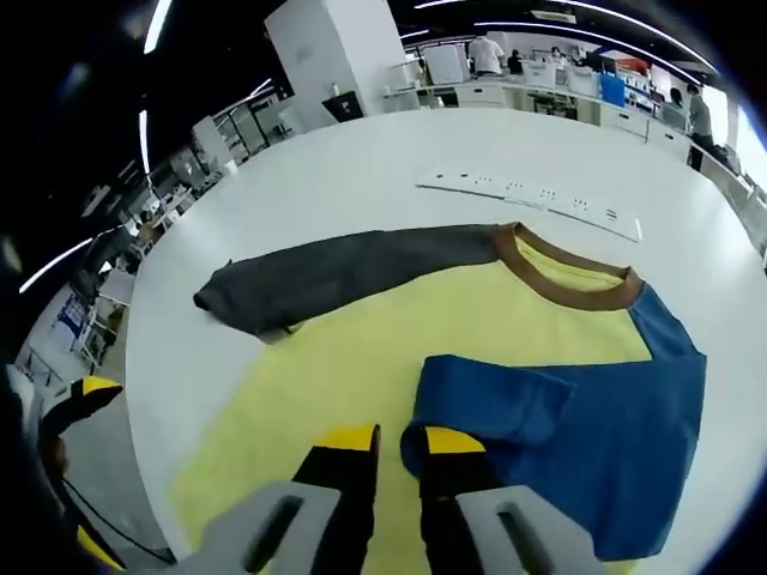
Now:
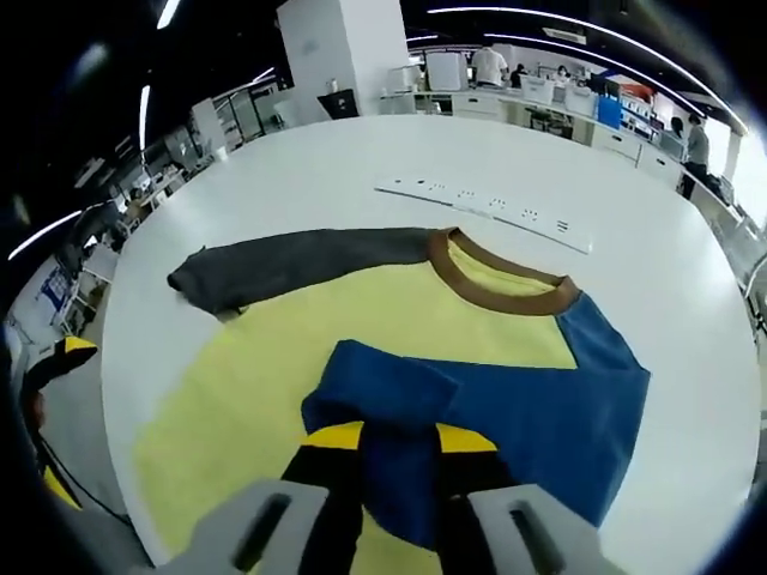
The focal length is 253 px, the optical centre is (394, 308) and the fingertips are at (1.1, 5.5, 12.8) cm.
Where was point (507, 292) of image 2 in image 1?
[580, 288]
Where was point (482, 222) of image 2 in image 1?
[536, 214]
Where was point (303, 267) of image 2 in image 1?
[357, 275]
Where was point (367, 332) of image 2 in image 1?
[446, 341]
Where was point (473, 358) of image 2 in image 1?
[564, 360]
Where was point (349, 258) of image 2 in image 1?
[409, 261]
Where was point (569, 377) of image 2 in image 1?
[647, 369]
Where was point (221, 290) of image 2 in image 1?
[258, 306]
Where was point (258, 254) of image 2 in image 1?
[293, 264]
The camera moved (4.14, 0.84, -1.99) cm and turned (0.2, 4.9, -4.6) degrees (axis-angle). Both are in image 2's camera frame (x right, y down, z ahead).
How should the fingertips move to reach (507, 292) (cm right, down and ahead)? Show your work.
Same point in image 1: (580, 288)
Lens distortion: too large to triangulate
Depth by eye ≈ 18.9 cm
Right of the camera ≈ 9.1 cm
Down from the camera ≈ -1.2 cm
From the fingertips = (right, down, depth) − fingertips = (9.1, -1.2, 18.9) − (1.1, 5.5, 12.8) = (8.0, -6.7, 6.1) cm
Would closing now pinch that exact spot? no
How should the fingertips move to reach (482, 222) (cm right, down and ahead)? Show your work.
Same point in image 1: (536, 214)
Lens distortion: too large to triangulate
Depth by eye ≈ 25.8 cm
Right of the camera ≈ 9.7 cm
Down from the camera ≈ -9.6 cm
From the fingertips = (right, down, depth) − fingertips = (9.7, -9.6, 25.8) − (1.1, 5.5, 12.8) = (8.6, -15.1, 13.0) cm
Would closing now pinch that exact spot? no
